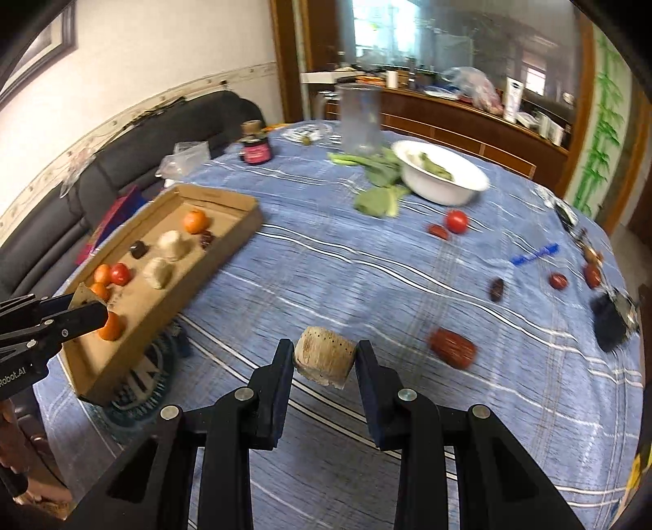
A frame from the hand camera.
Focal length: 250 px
range the tray at pixel x=228, y=199 to the large red date at pixel x=452, y=348 (centimeters) = 31.4
spatial distance the dark jar at pixel x=256, y=149 to the sofa at pixel x=143, y=147 (centimeters) = 88.4
the tomato at pixel x=456, y=220 distance to camera (centimeters) = 27.2
